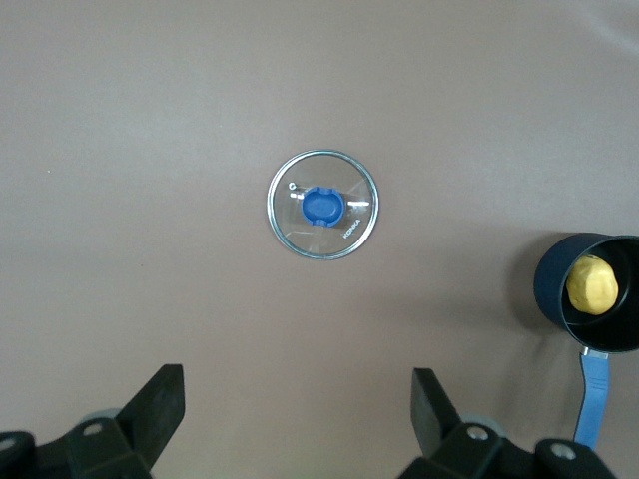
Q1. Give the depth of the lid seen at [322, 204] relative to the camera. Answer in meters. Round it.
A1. It's roughly 0.55 m from the lens.

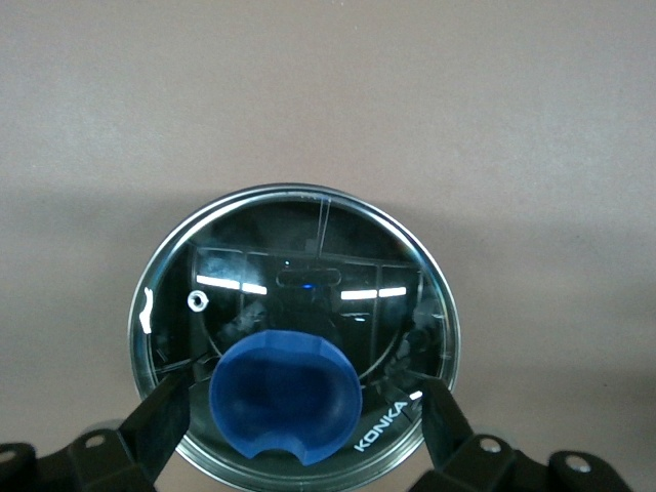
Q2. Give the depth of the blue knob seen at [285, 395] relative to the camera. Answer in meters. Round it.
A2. It's roughly 0.16 m from the lens.

